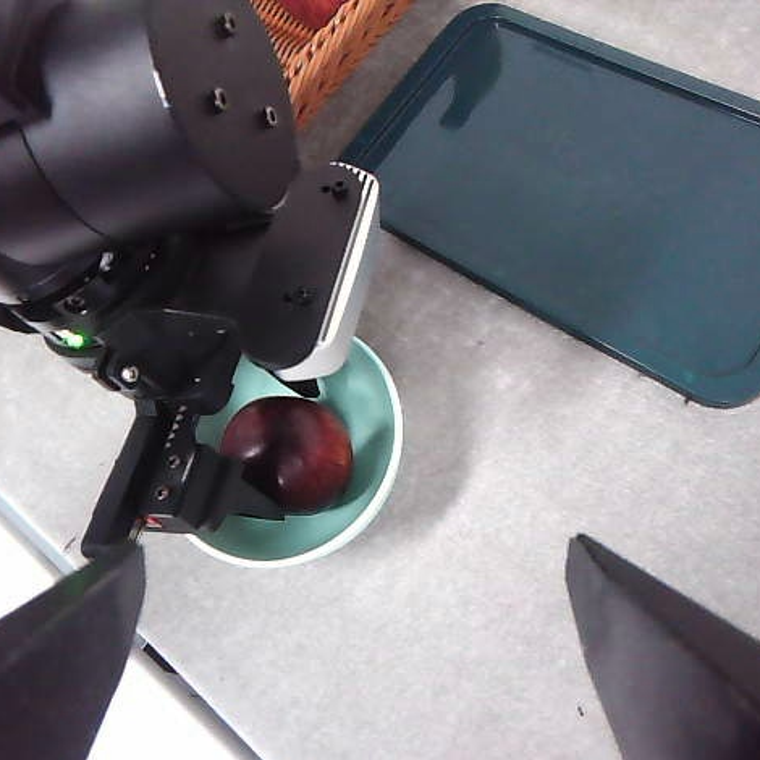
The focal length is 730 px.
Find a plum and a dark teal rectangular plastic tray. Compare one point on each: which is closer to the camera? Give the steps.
Plum: pixel (287, 455), depth ≈ 32.9 cm
Dark teal rectangular plastic tray: pixel (624, 194), depth ≈ 39.3 cm
Compare the depths: 32.9 < 39.3
Closer to the camera: plum
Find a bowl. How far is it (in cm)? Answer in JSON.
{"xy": [377, 424], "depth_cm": 36.5}
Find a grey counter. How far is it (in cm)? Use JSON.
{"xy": [503, 469], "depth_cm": 36.0}
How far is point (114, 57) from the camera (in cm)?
14.7
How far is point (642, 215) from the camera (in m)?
0.39
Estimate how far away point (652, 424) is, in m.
0.35
